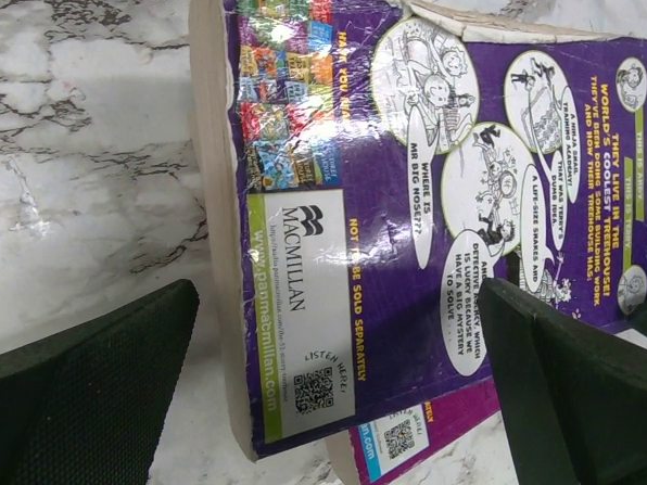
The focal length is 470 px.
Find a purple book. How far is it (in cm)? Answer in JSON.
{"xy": [436, 132], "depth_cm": 15.0}
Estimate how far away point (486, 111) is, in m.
0.16
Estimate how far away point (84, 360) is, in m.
0.09
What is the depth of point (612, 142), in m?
0.20
